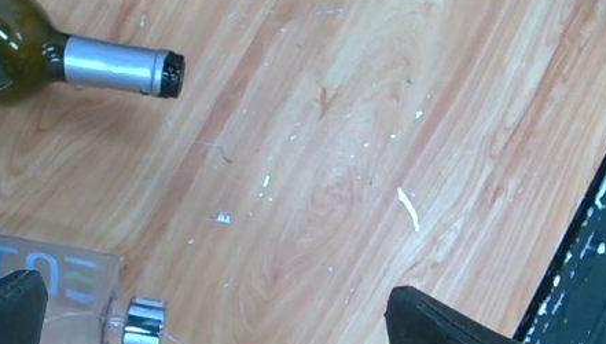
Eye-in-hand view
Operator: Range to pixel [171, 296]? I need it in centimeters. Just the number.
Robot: 41
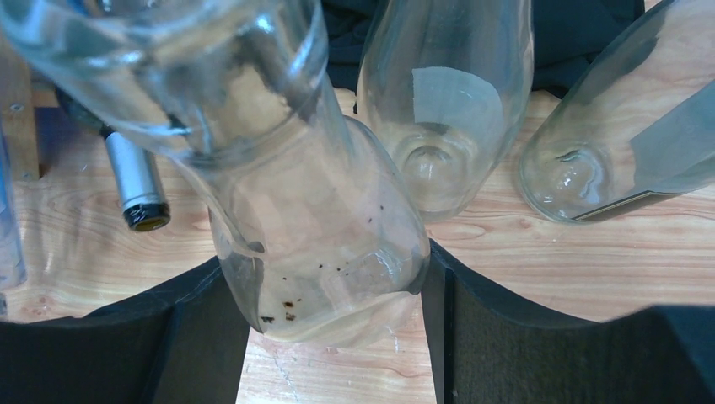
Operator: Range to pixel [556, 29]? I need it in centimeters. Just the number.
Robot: 26
